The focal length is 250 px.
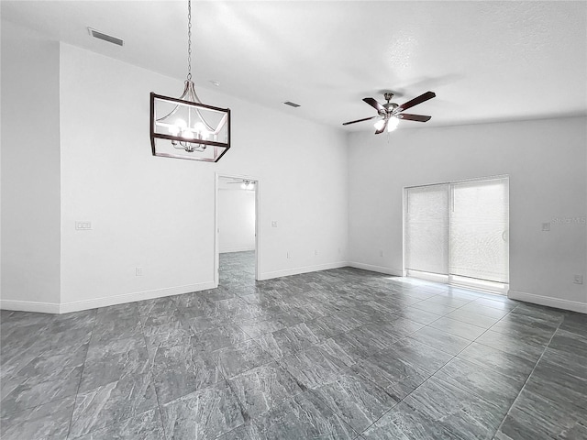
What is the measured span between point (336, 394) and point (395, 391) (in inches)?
18.8

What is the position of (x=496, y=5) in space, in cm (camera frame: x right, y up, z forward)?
(169, 178, 207)

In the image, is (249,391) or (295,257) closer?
(249,391)

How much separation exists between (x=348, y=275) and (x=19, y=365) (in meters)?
5.24

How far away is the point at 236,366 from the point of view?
2.31 metres

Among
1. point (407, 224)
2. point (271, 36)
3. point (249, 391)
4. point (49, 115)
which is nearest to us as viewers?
point (249, 391)

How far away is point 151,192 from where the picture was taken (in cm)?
417

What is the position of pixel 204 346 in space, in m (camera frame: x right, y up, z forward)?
(-0.96, -1.36, 2.68)

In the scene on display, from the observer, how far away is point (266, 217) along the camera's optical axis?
546cm

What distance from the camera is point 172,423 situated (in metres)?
1.65

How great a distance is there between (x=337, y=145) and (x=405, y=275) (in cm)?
372

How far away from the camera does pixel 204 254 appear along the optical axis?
470cm

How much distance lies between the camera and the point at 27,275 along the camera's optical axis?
3555 millimetres

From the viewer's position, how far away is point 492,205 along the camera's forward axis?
4.54 m

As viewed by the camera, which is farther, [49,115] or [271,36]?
[49,115]

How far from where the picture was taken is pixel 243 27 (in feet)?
9.18

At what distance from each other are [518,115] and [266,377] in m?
5.17

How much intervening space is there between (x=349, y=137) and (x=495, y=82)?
395cm

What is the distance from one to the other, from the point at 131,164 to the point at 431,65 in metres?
4.50

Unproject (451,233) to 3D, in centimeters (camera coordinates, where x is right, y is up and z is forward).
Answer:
(323, -27, 508)

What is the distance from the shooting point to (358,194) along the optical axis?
6.71m

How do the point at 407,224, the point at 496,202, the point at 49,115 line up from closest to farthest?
the point at 49,115, the point at 496,202, the point at 407,224

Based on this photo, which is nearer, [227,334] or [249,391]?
[249,391]
